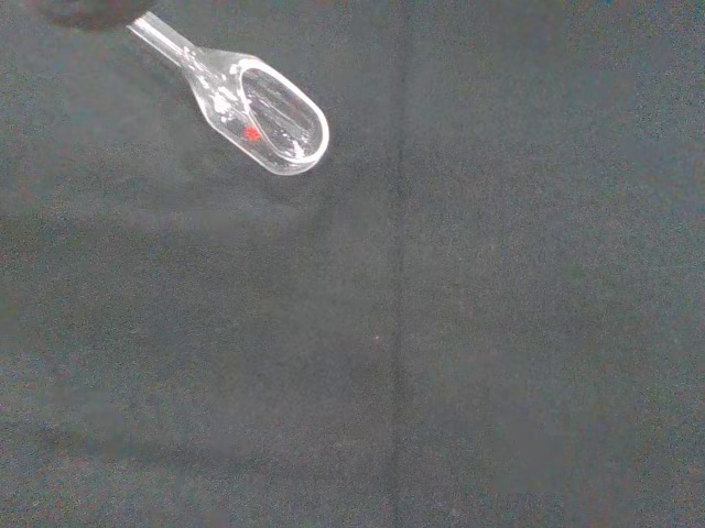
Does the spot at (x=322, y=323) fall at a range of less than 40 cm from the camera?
yes

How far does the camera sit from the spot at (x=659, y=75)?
40.2 cm

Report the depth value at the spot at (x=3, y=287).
24.2 cm

